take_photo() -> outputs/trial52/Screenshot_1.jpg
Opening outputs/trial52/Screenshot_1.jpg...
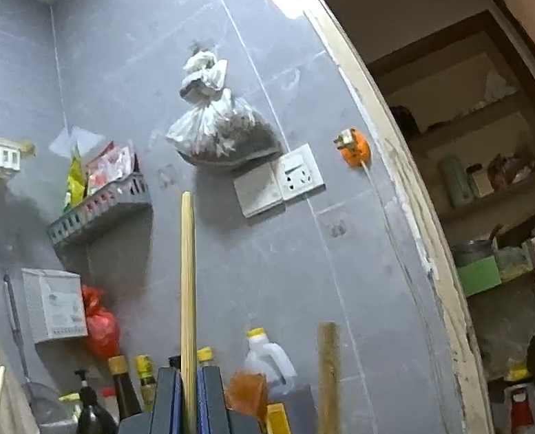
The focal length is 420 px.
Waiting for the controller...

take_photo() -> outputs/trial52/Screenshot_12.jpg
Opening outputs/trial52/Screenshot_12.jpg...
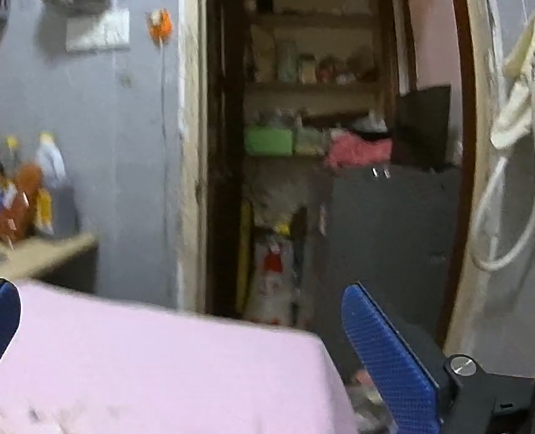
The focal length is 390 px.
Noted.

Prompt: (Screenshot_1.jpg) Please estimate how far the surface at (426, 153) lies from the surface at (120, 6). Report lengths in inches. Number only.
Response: 60.2

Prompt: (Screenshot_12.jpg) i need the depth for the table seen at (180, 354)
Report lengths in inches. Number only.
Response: 17.1

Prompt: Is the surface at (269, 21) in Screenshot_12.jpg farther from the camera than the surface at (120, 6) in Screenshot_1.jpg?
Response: Yes.

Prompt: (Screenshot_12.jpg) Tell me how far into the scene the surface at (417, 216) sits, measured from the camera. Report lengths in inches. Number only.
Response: 47.7

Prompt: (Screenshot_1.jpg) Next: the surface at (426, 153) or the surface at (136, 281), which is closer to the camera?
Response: surface at (136, 281)

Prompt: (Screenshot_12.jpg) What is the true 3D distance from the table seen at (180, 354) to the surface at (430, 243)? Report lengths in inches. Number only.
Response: 40.6

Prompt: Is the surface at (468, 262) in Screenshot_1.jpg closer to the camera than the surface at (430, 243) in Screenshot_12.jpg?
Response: No.

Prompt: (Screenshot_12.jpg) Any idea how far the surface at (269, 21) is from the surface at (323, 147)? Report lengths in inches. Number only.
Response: 29.9

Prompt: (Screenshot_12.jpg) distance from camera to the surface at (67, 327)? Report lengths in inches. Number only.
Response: 17.7

